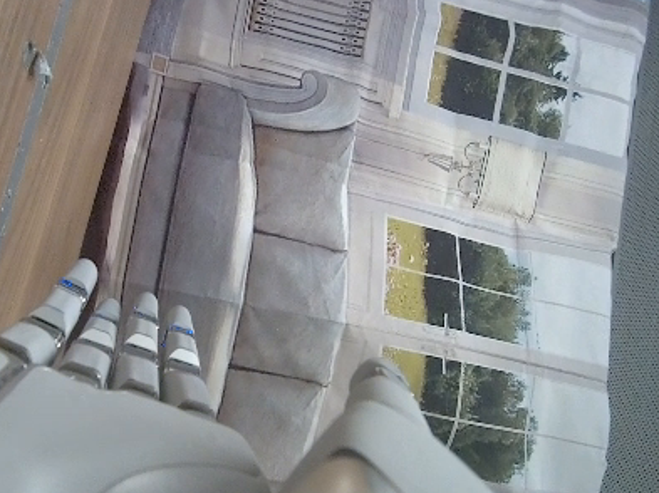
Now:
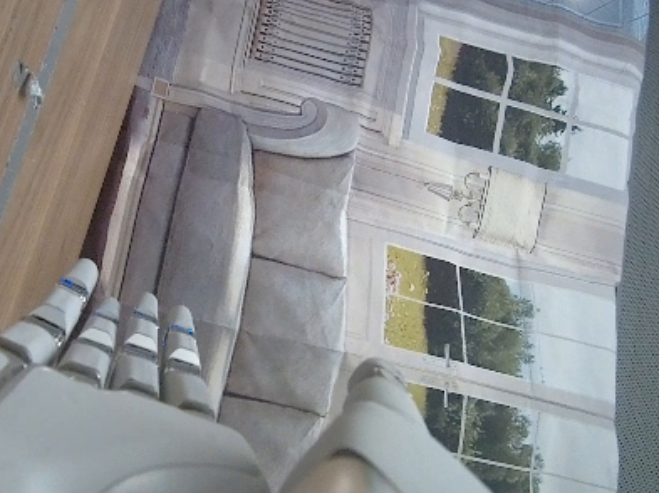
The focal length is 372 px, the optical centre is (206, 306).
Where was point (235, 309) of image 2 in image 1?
[239, 284]
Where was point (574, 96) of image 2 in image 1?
[575, 62]
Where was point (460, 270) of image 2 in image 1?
[459, 241]
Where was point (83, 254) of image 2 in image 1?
[88, 233]
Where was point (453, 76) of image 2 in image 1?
[454, 44]
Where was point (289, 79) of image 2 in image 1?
[288, 51]
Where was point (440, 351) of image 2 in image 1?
[439, 320]
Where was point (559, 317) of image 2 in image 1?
[556, 285]
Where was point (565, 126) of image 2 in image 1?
[566, 93]
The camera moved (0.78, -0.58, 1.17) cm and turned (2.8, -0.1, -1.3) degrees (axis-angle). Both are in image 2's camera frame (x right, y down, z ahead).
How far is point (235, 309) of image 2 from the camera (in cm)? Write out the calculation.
In image 1: (239, 284)
Lens distortion: small
Without the rotation = (239, 284) rotated by (-2.8, 0.1, 1.3) degrees = (240, 303)
Parallax in y = 303 - 309 = -6 px, too small to triangulate
Depth ≈ 52.0 cm
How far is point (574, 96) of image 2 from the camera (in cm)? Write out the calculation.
In image 1: (575, 62)
Lens distortion: small, but non-square pixels can throw off triangulation
Depth ≈ 63.7 cm
